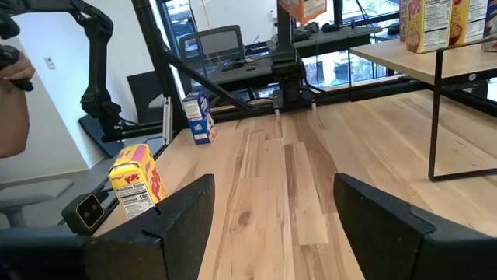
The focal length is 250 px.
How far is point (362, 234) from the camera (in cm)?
8.3
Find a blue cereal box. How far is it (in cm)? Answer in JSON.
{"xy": [196, 104], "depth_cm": 60.4}
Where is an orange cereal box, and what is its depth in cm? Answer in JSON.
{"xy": [464, 14], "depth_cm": 41.0}
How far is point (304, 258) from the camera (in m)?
0.285
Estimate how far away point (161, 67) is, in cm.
72.4
